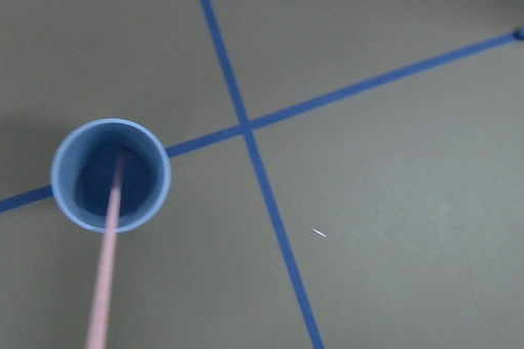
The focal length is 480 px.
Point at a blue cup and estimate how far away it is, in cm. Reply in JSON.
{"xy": [79, 182], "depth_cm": 41.0}
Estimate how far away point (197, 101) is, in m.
0.449
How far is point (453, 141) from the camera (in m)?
0.494
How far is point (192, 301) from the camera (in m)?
0.435
